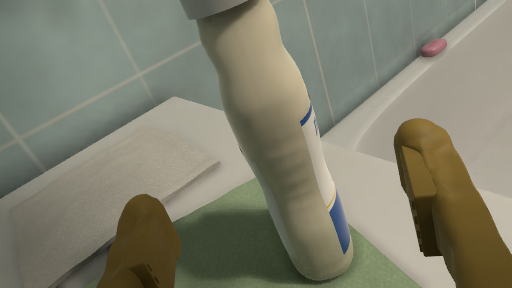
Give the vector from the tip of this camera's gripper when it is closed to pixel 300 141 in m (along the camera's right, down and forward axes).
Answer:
(0.011, -0.019, 0.023)

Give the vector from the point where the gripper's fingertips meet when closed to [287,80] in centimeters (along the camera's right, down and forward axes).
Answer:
(0.5, -4.5, 1.3)

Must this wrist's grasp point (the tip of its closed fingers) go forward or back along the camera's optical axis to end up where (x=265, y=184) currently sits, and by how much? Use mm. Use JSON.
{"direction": "forward", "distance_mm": 41}

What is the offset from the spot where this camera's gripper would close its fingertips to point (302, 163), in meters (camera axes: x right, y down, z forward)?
(0.013, -0.009, 0.029)

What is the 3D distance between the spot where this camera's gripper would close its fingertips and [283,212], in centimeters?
5.2

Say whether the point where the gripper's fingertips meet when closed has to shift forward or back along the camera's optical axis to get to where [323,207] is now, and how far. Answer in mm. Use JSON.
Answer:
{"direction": "forward", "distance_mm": 47}

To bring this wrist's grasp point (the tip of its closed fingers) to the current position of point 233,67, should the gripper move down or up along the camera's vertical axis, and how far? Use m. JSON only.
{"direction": "up", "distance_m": 0.050}

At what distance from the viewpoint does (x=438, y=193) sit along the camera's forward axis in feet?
0.289

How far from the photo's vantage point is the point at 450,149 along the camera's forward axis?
0.344 feet

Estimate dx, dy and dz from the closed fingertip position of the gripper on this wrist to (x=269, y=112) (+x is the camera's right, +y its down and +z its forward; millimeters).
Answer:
(-3, -31, 13)

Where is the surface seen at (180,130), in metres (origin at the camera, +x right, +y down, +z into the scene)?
(-0.101, -0.018, 0.466)

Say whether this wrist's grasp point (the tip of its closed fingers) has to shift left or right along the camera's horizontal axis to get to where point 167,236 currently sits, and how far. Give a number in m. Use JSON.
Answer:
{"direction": "left", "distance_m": 0.042}

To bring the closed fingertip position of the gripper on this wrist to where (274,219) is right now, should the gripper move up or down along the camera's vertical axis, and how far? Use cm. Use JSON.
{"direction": "down", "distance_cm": 2.4}

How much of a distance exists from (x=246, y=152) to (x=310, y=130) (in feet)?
0.104

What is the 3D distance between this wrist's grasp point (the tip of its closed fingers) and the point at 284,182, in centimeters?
3.5

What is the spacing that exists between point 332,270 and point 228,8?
0.152 m

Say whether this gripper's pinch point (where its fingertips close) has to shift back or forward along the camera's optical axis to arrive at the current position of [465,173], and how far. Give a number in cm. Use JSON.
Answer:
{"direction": "back", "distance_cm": 4.0}

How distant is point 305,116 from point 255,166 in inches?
1.34

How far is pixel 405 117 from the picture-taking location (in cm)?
98.4

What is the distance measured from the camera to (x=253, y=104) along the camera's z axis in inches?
5.75
